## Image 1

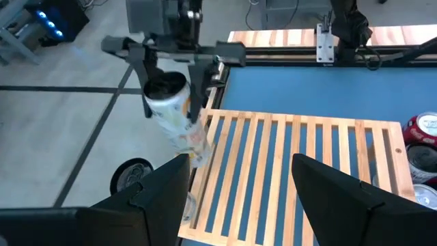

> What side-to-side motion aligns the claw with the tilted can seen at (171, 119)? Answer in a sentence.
The left/right gap between the gripper fingers and the tilted can seen at (171, 119) measures 73 mm to the left.
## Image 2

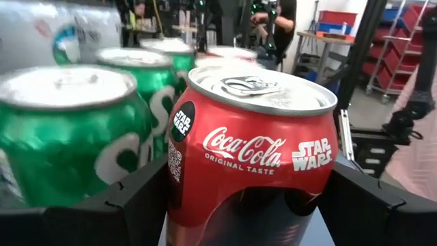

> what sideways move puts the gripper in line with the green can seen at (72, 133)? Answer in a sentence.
Laterally, the green can seen at (72, 133) lies away from the gripper tips by 67 mm to the left.
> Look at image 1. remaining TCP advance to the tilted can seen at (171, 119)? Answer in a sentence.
The forward distance from the fingertips along the gripper's axis to the tilted can seen at (171, 119) is 165 mm.
